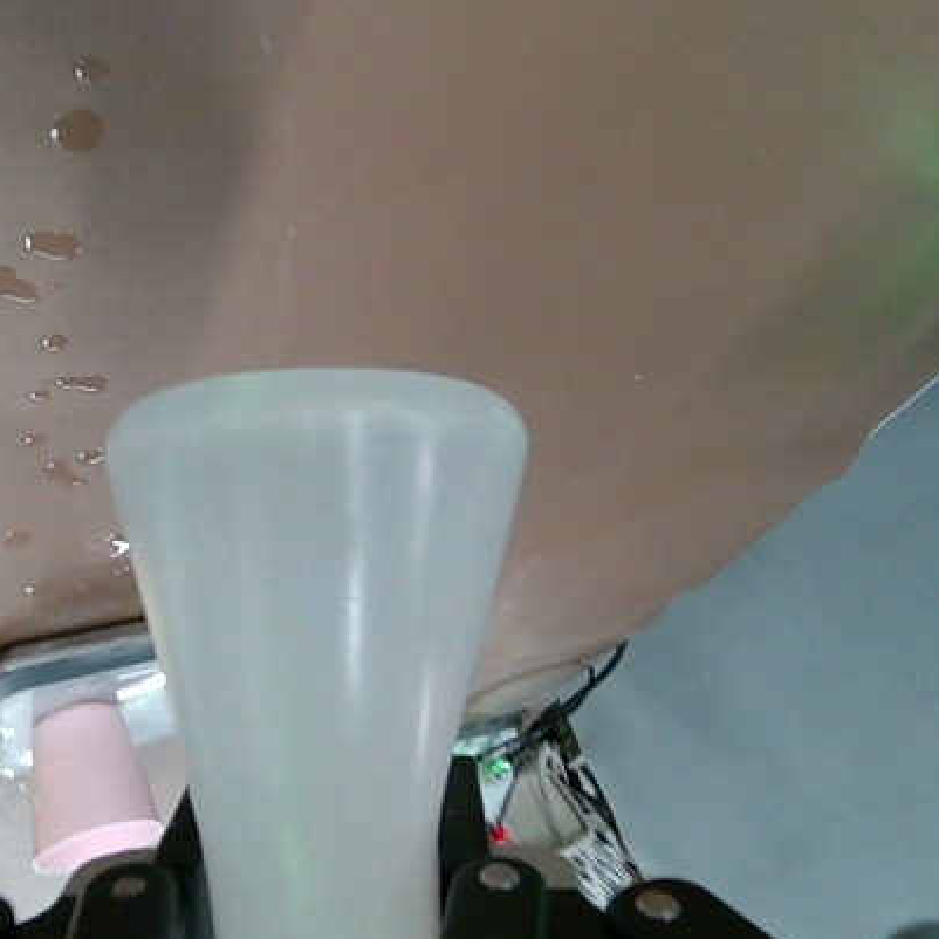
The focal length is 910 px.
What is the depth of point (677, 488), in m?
0.758
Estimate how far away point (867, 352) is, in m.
0.672
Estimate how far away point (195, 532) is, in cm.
12.6
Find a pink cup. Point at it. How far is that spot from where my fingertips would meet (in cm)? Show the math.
Where the fingertips would meet: pixel (336, 799), depth ≈ 16.4 cm
Pink cup: pixel (92, 794), depth ≈ 52.7 cm
Forward = object depth − fingertip depth = 52.7 − 16.4 = 36.3 cm
Right of the fingertips ≈ -16.7 cm
Down from the fingertips ≈ 13.0 cm
Total distance = √(forward² + right² + down²) = √(36.3² + (-16.7)² + 13.0²) = 42.0 cm
